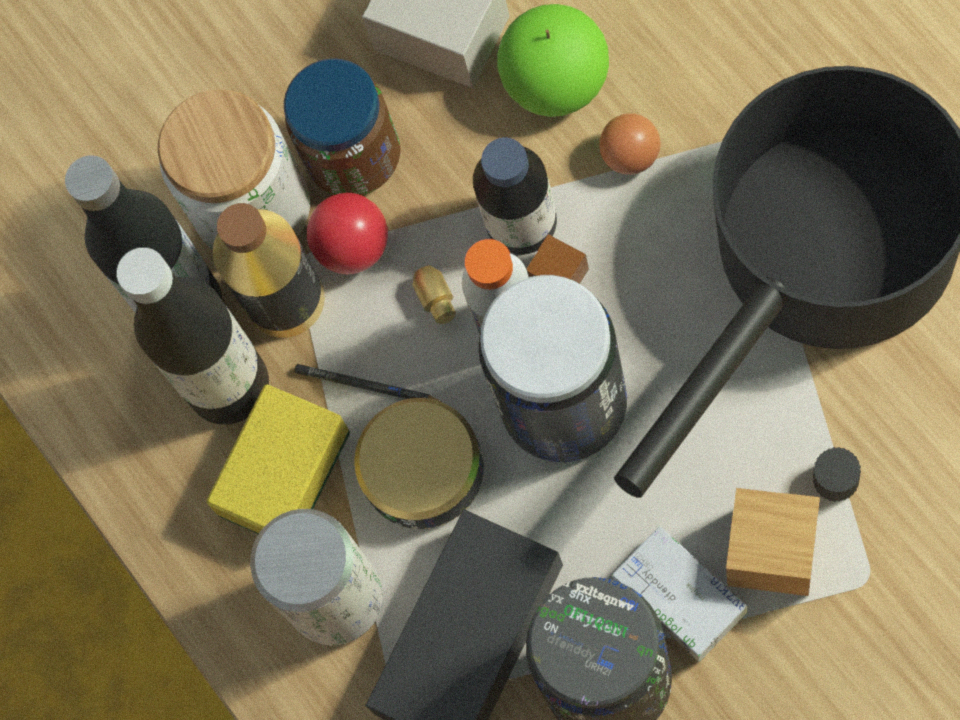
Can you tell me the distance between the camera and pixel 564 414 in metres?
1.408

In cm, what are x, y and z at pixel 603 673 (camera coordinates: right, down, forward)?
(7.4, 18.7, 133.0)

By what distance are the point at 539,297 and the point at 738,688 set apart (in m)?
0.293

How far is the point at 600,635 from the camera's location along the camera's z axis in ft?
4.387

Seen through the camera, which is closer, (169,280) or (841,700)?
(169,280)

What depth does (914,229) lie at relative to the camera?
1536 mm

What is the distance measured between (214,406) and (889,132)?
1.652ft

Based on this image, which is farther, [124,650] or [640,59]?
[124,650]

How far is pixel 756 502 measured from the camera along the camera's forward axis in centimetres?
144.0

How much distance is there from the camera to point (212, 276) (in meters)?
1.568

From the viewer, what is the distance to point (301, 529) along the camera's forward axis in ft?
4.591

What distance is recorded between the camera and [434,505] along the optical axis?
4.870ft

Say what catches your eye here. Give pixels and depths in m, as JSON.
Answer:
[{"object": "box", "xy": [466, 625], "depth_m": 1.450}, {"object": "can", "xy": [419, 463], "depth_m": 1.494}]

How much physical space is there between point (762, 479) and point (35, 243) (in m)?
0.552

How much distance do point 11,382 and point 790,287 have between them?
0.554 m

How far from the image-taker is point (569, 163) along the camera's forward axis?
1587 mm

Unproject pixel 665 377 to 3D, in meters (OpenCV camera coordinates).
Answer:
(0.127, 0.012, 1.529)
